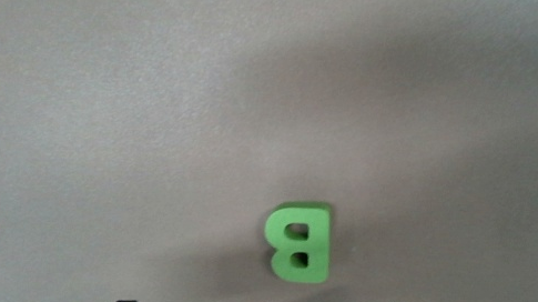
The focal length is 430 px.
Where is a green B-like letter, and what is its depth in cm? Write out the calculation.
Pixel: (297, 227)
Opposite edges: (297, 202), (297, 282)
Span in pixels = 282 - 202 = 80 px
Actual span ≈ 3.3 cm
Depth = focal length * actual span / span in pixels = 430 * 3.3 / 80 = 17.7 cm
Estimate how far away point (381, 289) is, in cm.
17.8
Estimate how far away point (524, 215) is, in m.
0.167
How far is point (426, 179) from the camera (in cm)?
16.7
